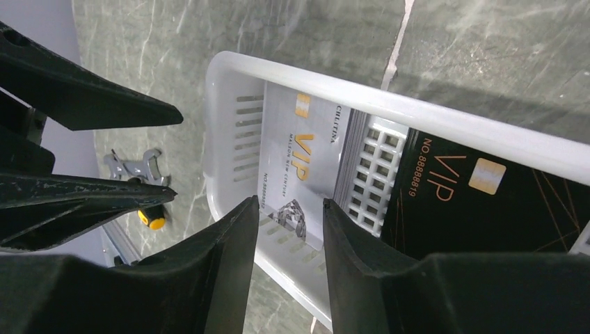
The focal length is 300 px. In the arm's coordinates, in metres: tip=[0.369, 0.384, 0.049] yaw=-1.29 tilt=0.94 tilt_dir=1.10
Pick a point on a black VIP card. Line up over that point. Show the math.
Black VIP card: at (476, 203)
Going straight down, the gripper lands at: (310, 195)
Error right in the picture ~ 0.075 m
Error up in the picture ~ 0.015 m (measured parallel to the ground, though from here the point appears below the landing spot)
Picture right, in the arm's axes = (cos(yaw), sin(yaw)) = (cos(-1.29), sin(-1.29)) = (0.277, -0.961)
Picture up, in the arm's axes = (-sin(yaw), cos(yaw)) = (0.961, 0.277)
Move = error right * picture right + error up * picture up = 0.075 * (0.277, -0.961) + 0.015 * (0.961, 0.277) = (0.035, -0.068) m
Target = tip + move = (0.369, 0.384) + (0.035, -0.068) = (0.404, 0.316) m
Distance to move = sqrt(0.035**2 + (-0.068)**2) = 0.076 m
Already lined up (within 0.02 m)? 0.076 >= 0.02, so no
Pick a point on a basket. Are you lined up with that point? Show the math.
Basket: at (291, 262)
Going straight down, the gripper lands at: (310, 195)
Error right in the picture ~ 0.002 m
Error up in the picture ~ -0.033 m
Picture right, in the arm's axes = (cos(yaw), sin(yaw)) = (cos(-1.29), sin(-1.29)) = (0.277, -0.961)
Picture up, in the arm's axes = (-sin(yaw), cos(yaw)) = (0.961, 0.277)
Move = error right * picture right + error up * picture up = 0.002 * (0.277, -0.961) + (-0.033) * (0.961, 0.277) = (-0.031, -0.011) m
Target = tip + move = (0.369, 0.384) + (-0.031, -0.011) = (0.338, 0.373) m
Distance to move = sqrt((-0.031)**2 + (-0.011)**2) = 0.033 m
Lined up (within 0.02 m)? 0.033 >= 0.02, so no
